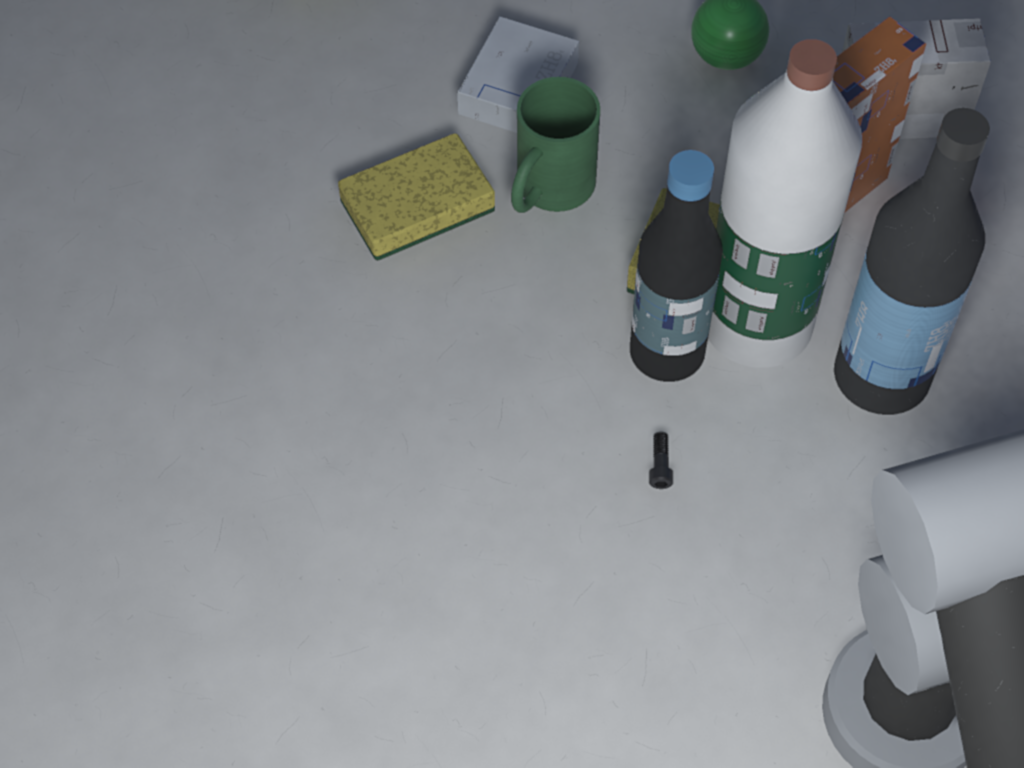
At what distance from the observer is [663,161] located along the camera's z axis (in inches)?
58.32

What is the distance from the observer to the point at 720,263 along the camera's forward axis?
1268mm

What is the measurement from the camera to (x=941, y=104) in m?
1.454

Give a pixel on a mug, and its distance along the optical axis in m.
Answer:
[556,161], 1.398 m

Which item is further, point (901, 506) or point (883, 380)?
point (883, 380)

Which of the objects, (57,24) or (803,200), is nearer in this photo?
(803,200)

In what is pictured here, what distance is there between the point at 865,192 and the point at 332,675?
591 mm

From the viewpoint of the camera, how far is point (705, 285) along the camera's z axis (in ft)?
4.152

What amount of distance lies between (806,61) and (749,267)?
187mm

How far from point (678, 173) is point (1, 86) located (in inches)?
25.99

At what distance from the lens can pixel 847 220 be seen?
4.754 ft

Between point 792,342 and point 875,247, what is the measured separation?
156 mm

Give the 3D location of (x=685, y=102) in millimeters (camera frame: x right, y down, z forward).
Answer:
(149, -241, 1514)

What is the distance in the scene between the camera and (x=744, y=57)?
1.493 meters

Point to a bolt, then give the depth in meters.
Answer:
[661,463], 1.317 meters

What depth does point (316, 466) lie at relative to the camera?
52.55 inches

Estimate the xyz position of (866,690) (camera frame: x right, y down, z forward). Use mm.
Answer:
(239, 206, 1190)

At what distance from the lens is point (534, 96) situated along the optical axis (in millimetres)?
1416

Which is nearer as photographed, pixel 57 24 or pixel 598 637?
pixel 598 637
